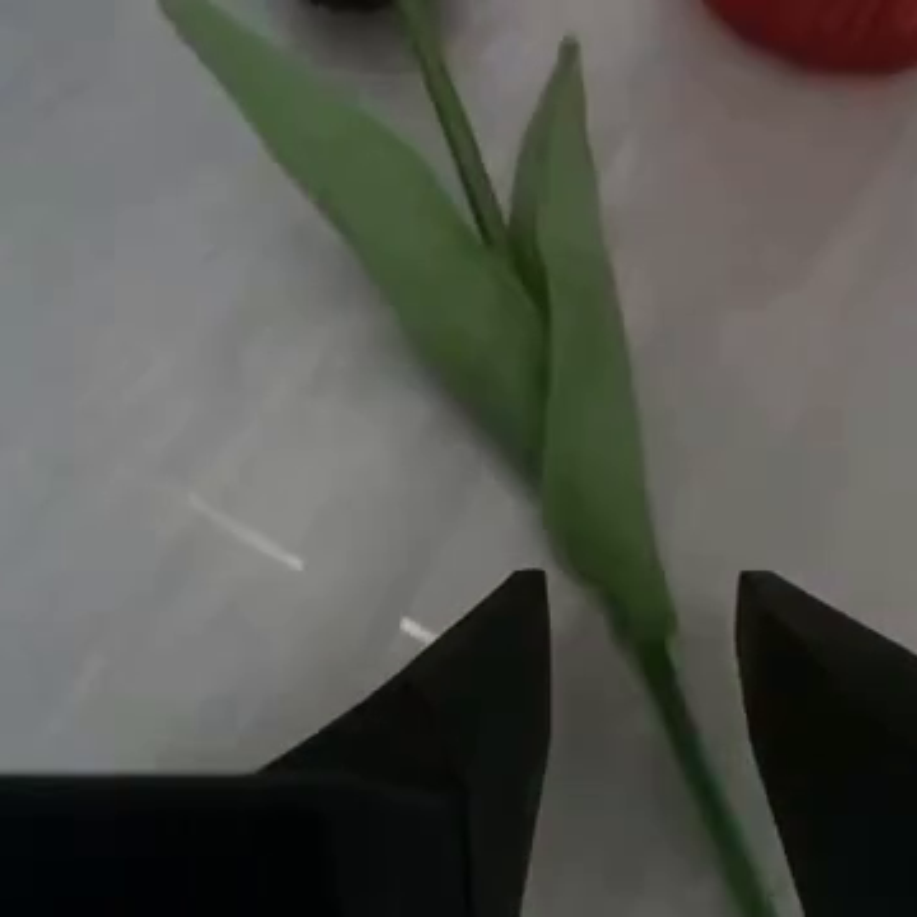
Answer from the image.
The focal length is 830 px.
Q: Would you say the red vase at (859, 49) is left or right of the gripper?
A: I'd say right.
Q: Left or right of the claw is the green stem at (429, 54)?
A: My answer: left.
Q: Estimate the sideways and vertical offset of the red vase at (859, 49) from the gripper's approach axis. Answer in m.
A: In the gripper's own frame, pointing the fingers straight at the red vase at (859, 49) calls for a shift of 0.041m right and 0.073m up.
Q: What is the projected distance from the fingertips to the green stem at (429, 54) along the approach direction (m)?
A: 0.066m in the pointing direction.
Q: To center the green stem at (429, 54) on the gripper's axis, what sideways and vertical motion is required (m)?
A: It's 0.036m left and 0.072m up in the gripper's frame.
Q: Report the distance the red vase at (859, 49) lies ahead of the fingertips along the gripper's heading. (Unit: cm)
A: 6.9cm in the pointing direction.
